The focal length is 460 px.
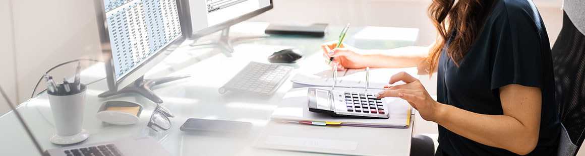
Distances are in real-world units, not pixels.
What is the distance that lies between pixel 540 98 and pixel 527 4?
175 mm

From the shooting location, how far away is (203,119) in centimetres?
98

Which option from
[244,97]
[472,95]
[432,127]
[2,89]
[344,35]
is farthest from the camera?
[432,127]

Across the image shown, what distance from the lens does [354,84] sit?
116 cm

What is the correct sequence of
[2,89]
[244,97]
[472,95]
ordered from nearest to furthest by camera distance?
[2,89]
[472,95]
[244,97]

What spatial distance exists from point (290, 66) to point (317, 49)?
192 mm

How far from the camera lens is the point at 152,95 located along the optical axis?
111 cm

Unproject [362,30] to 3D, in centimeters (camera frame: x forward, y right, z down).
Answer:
(178, 27, -19)

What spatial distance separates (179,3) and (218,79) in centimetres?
23

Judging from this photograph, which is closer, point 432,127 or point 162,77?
point 162,77

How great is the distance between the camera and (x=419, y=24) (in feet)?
6.95

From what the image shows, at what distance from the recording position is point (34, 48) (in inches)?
56.4

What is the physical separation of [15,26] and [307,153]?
3.33ft

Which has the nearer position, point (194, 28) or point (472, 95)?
point (472, 95)

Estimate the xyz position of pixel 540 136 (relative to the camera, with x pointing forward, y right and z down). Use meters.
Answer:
(0.95, 0.51, 0.12)

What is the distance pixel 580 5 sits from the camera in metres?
0.94

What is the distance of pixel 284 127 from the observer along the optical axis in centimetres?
94

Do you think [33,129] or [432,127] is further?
[432,127]

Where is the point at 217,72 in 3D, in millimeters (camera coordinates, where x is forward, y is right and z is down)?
(1309, -214, -17)

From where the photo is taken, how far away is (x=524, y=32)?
0.81 m

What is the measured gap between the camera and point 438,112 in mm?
898

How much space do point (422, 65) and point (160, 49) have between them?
71cm

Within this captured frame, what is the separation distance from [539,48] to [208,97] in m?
0.72
